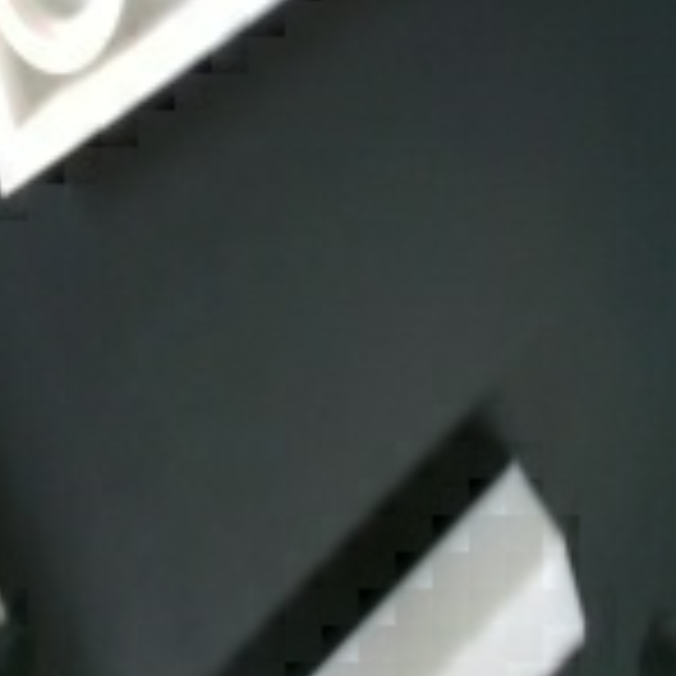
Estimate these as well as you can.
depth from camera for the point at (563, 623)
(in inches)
9 inches
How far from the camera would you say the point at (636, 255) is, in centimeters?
25 centimeters
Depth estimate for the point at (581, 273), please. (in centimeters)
24 centimeters
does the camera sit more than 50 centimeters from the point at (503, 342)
No
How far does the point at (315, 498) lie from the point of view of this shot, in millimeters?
232 millimeters
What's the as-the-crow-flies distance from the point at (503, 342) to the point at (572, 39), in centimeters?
6 centimeters
